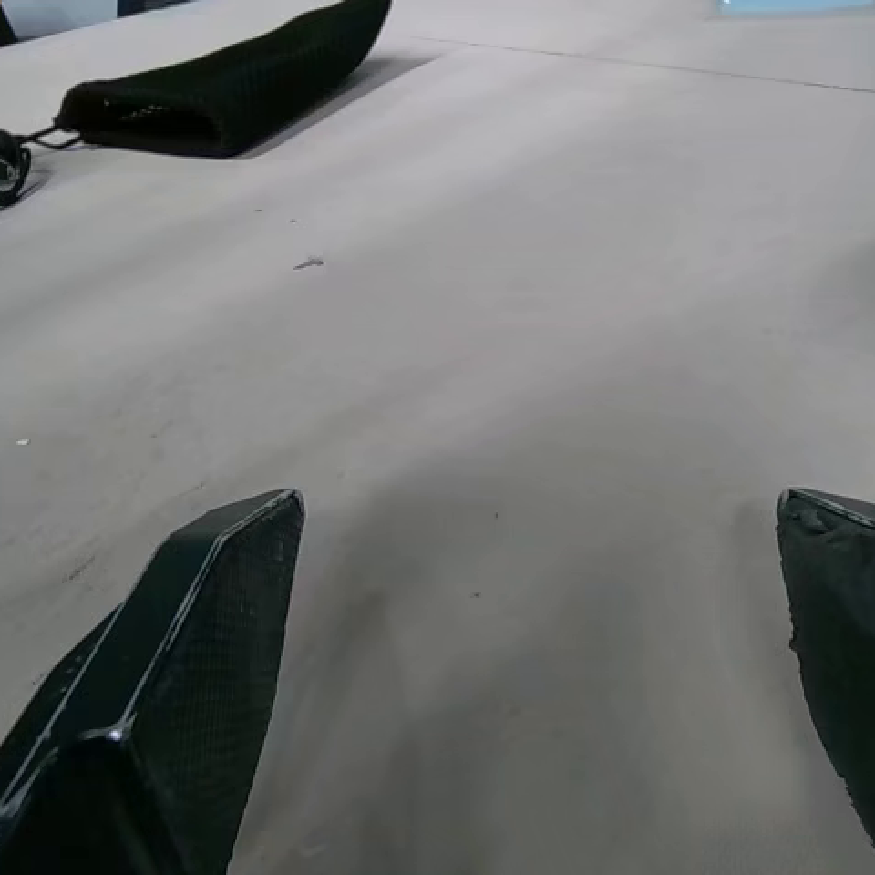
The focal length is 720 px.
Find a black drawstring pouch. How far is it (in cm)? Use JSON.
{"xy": [216, 104], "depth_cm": 27.0}
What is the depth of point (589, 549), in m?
0.11
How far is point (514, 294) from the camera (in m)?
0.17
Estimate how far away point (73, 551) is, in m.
0.12
